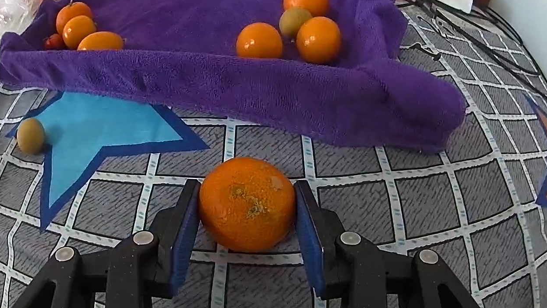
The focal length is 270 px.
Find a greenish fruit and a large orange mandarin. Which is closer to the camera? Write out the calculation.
Greenish fruit: pixel (294, 20), depth ≈ 18.9 cm
Large orange mandarin: pixel (246, 204), depth ≈ 9.6 cm
Compare the depths: 9.6 < 18.9
Closer to the camera: large orange mandarin
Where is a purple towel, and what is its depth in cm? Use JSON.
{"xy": [198, 79], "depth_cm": 14.8}
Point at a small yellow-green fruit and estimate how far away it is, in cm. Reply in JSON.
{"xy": [30, 134], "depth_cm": 13.9}
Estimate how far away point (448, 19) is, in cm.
24.6
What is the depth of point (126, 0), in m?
0.277
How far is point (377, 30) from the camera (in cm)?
15.7
